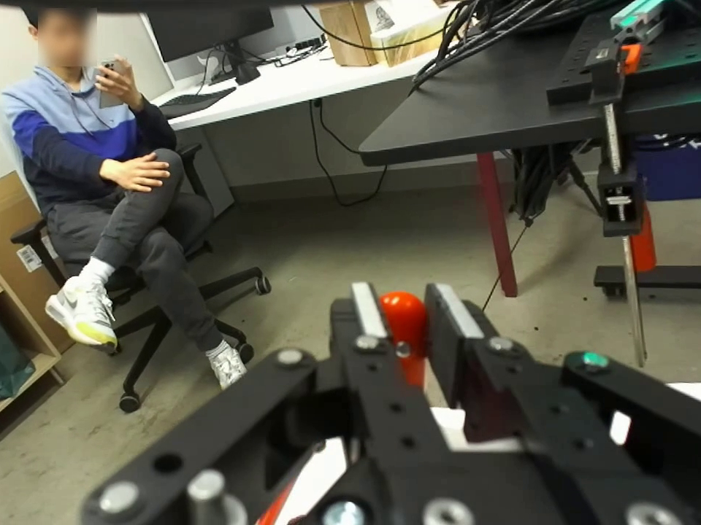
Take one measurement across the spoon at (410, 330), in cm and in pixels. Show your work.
True size: about 2.6 cm
Edge pixels: (397, 291), (424, 369)
Size in the image = sqrt((424 - 397)^2 + (369 - 291)^2) = 83 px
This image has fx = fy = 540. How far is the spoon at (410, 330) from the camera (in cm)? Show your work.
Distance from the camera = focal length * true size / size in the image = 540 * 2.6 / 83 = 16.9 cm
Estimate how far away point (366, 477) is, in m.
0.090
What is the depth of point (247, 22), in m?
2.338
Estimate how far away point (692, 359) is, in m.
1.249
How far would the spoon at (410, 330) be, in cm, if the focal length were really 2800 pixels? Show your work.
Distance from the camera = focal length * true size / size in the image = 2800 * 2.6 / 83 = 87.7 cm
